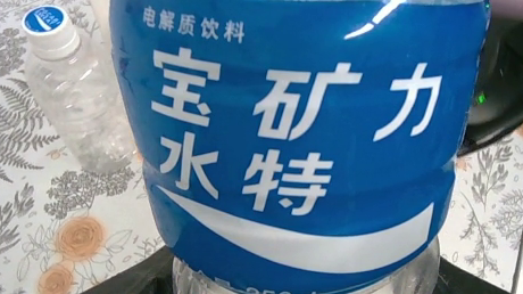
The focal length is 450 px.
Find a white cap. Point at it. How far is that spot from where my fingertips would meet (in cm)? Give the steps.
Where the fingertips would meet: at (300, 237), depth ≈ 14.9 cm
White cap: at (47, 25), depth ≈ 29.2 cm
Forward = object depth - fingertip depth = 29.2 - 14.9 = 14.3 cm
Right of the fingertips ≈ -16.6 cm
Down from the fingertips ≈ -12.1 cm
Total distance = sqrt(forward^2 + right^2 + down^2) = sqrt(14.3^2 + (-16.6)^2 + (-12.1)^2) = 25.0 cm
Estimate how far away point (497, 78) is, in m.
0.198
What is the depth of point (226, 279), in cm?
7.4
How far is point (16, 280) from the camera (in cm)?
36.9
